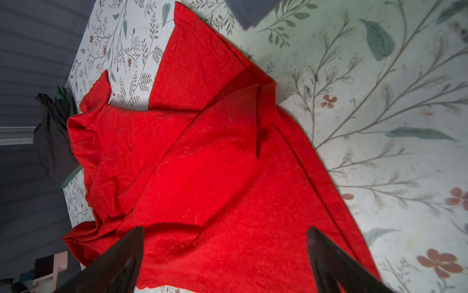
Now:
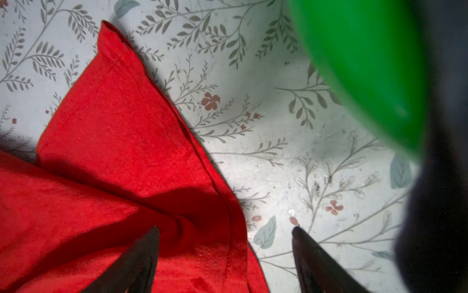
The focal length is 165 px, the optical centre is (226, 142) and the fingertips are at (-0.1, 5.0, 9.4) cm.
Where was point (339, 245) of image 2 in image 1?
[346, 137]
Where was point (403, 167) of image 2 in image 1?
[380, 37]
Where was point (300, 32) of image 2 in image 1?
out of view
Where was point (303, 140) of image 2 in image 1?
[285, 57]
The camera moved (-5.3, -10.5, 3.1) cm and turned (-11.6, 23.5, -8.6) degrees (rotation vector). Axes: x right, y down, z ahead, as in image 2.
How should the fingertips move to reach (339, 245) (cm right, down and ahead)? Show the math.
Match in image 1: (346, 137)
Lens distortion: small
Corrected for the turn = (346, 137) rotated by (11.6, -23.5, 8.6) degrees = (266, 117)
Parallax in y = 117 - 245 = -128 px
Pixels from centre = 117 - 142 = -25 px
Depth = (focal length * move down - pixels from centre * move ahead) / parallax = (165 * (-10.5) - (-25) * 3.1) / (-128) = (-1732.5 - (-77.5)) / (-128) = -1655 / (-128) = 12.9 cm
Right of the camera ≈ 8.9 cm
Down from the camera ≈ 7.5 cm
Offset = (right, down, depth) - fingertips = (8.9, 7.5, 12.9) - (-0.1, 5.0, 9.4) = (9.0, 2.5, 3.5) cm
Between the fingers? no
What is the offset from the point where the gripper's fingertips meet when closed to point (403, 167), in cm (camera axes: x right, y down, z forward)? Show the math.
Match in image 1: (380, 37)
Lens distortion: small
Corrected for the turn = (380, 37) rotated by (11.6, -23.5, 8.6) degrees = (308, 37)
Parallax in y = 37 - 167 = -130 px
Pixels from centre = 37 - 142 = -105 px
Depth = (focal length * move down - pixels from centre * move ahead) / parallax = (165 * (-10.5) - (-105) * 3.1) / (-130) = (-1732.5 - (-325.5)) / (-130) = -1407 / (-130) = 10.8 cm
Right of the camera ≈ 11.7 cm
Down from the camera ≈ 1.5 cm
Offset = (right, down, depth) - fingertips = (11.7, 1.5, 10.8) - (-0.1, 5.0, 9.4) = (11.8, -3.5, 1.4) cm
Between the fingers? no
